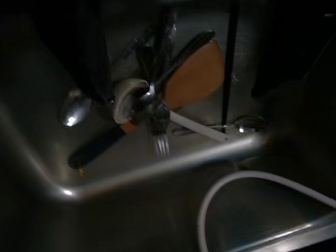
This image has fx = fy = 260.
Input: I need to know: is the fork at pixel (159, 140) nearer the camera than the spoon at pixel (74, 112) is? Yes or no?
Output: no
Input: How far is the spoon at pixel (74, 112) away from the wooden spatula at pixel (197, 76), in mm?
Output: 191 millimetres
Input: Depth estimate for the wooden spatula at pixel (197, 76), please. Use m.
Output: 0.407 metres
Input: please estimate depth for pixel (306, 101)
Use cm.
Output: 44.6 centimetres
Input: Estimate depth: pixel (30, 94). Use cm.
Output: 36.1 centimetres
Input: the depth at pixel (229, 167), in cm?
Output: 48.9 centimetres
